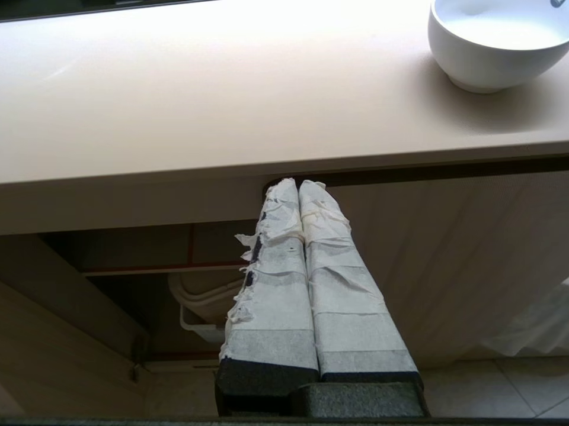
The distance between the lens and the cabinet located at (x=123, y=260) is 72cm.
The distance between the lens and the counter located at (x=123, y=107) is 36cm.
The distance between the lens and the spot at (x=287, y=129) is 34cm.
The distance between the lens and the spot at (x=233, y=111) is 35cm.
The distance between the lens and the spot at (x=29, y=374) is 57cm.
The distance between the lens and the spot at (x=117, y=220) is 39cm.
